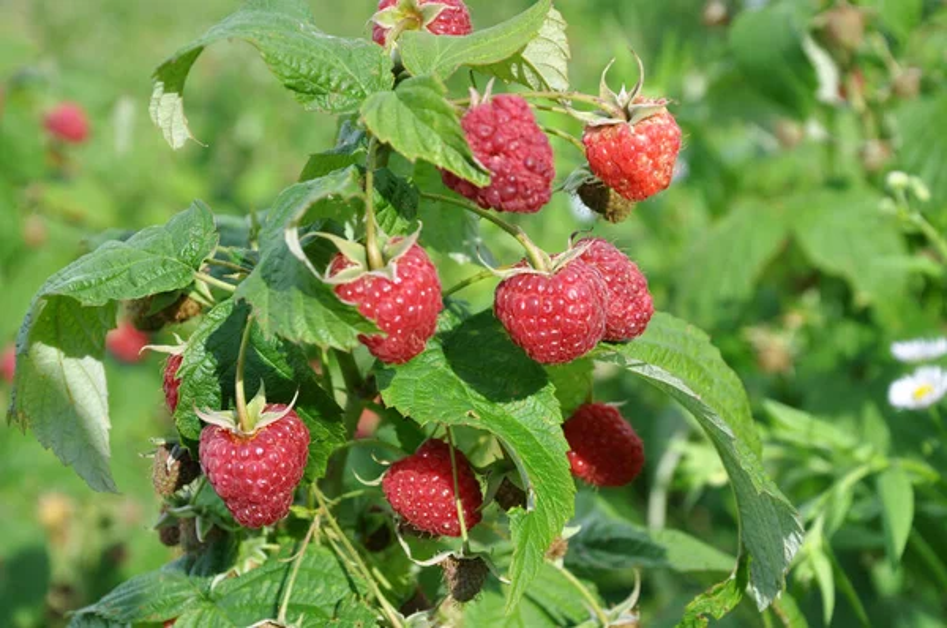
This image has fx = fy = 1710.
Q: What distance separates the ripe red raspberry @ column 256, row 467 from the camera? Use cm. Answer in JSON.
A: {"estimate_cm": 33.1}
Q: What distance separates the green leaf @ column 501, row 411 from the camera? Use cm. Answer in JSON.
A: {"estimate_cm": 34.7}
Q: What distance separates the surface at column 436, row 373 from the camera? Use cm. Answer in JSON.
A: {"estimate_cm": 35.0}
